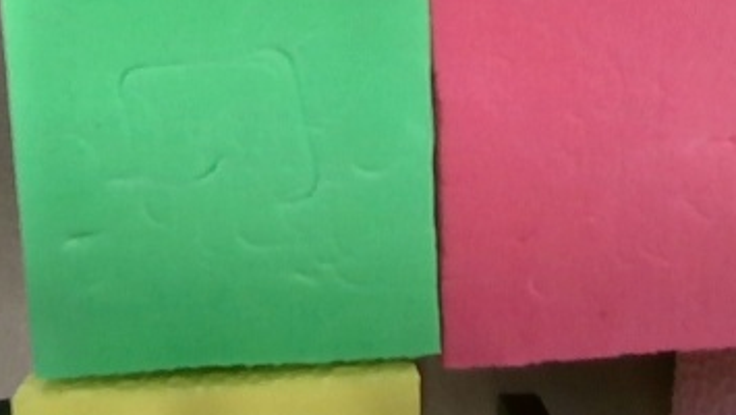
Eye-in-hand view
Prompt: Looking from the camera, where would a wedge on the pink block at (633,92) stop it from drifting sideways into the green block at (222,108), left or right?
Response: left

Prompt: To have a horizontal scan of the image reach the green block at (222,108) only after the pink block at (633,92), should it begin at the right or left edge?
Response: right

